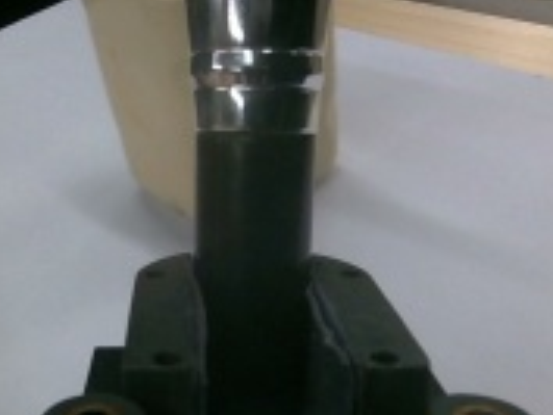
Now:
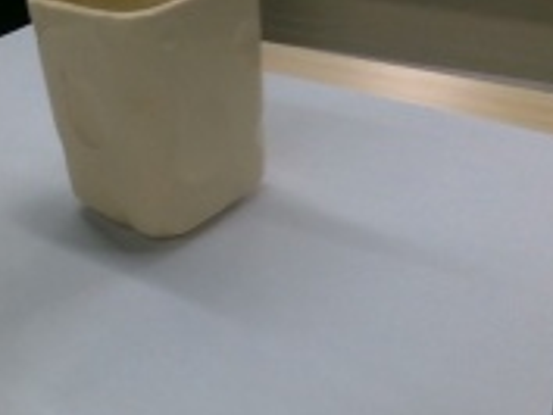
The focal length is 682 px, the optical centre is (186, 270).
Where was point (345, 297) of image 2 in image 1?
[413, 308]
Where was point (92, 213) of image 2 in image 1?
[149, 197]
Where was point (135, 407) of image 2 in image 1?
out of view
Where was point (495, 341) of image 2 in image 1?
out of view
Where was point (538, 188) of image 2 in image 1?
out of view
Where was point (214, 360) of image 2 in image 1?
hidden
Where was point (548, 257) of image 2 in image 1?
out of view
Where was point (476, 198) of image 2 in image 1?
out of view
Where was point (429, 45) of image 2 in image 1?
out of view
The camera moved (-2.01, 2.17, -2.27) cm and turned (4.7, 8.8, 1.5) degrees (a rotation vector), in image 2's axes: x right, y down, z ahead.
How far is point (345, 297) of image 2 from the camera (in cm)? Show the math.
Match in image 1: (413, 308)
Lens distortion: small
Corrected for the turn = (413, 308) rotated by (-4.7, -8.8, -1.5) degrees = (304, 358)
Disparity in y = 358 - 297 = 61 px
Pixels from centre = 358 - 270 = 88 px
Depth = (focal length · move down - pixels from centre · move ahead) / disparity = (682 · 2.17 - 88 · (-2.27)) / 61 = (1479.94 - (-199.76)) / 61 = 1679.7 / 61 = 27.5 cm
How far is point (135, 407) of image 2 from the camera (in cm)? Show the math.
Match in image 1: out of view, so can't triangulate
Depth ≈ 24.3 cm
